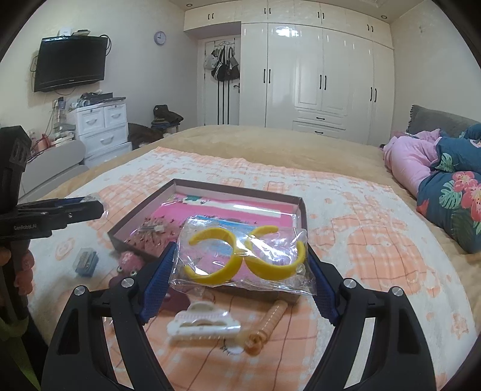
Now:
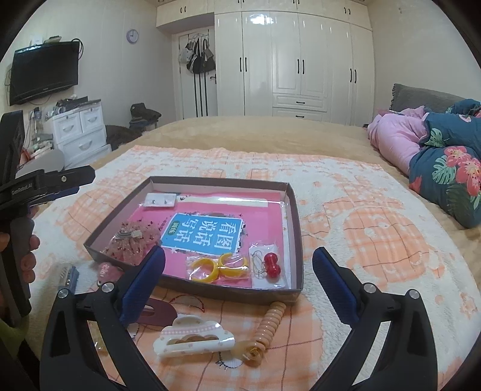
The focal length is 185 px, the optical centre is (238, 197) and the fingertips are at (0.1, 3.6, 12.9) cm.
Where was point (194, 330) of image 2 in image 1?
[206, 316]
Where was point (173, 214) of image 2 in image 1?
[194, 215]
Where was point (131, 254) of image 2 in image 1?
[153, 246]
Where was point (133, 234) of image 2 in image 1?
[156, 228]
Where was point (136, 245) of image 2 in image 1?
[158, 238]
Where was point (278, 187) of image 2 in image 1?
[292, 200]
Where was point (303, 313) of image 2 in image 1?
[302, 313]
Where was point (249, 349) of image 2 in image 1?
[252, 337]
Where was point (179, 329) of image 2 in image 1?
[192, 314]
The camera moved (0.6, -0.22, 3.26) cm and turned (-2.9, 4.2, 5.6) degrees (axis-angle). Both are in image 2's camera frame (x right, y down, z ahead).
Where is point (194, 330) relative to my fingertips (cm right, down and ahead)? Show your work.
In image 1: (206, 316)
Lens distortion: too large to triangulate
Estimated depth ≈ 13.3 cm
Right of the camera ≈ -4.0 cm
Down from the camera ≈ 12.1 cm
Offset = (right, down, depth) - fingertips = (-4.0, 12.1, 13.3) - (0.1, 3.6, 12.9) = (-4.1, 8.5, 0.4) cm
Between the fingers? no
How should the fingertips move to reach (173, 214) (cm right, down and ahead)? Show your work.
In image 1: (194, 215)
Lens distortion: small
Corrected for the turn = (194, 215) rotated by (2.9, -4.2, -5.6) degrees = (181, 211)
Parallax in x = 181 - 173 = 8 px, too small to triangulate
Estimated depth ≈ 32.0 cm
Right of the camera ≈ -11.8 cm
Down from the camera ≈ 3.1 cm
Offset = (right, down, depth) - fingertips = (-11.8, 3.1, 32.0) - (0.1, 3.6, 12.9) = (-11.9, -0.5, 19.1) cm
Between the fingers? no
